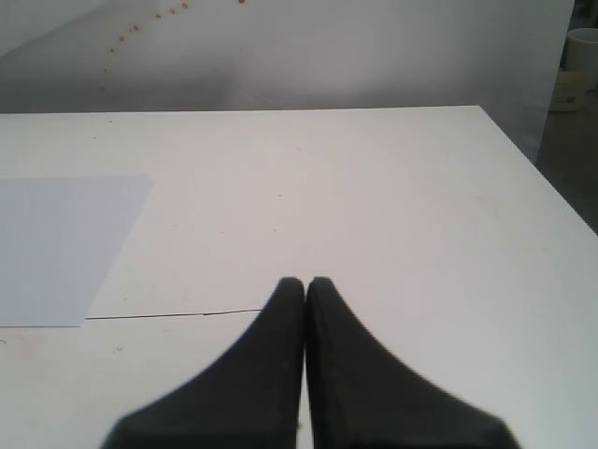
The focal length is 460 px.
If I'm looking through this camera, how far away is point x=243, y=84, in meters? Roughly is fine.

It's 0.70 m away.

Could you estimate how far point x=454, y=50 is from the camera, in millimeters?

Its depth is about 665 mm.

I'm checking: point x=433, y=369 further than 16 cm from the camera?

Yes

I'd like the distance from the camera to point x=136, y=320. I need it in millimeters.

Roughly 344 mm from the viewpoint.

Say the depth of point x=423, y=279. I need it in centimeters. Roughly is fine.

Roughly 38 cm from the viewpoint.

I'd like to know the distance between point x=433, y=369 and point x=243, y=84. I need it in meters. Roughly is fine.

~0.52 m

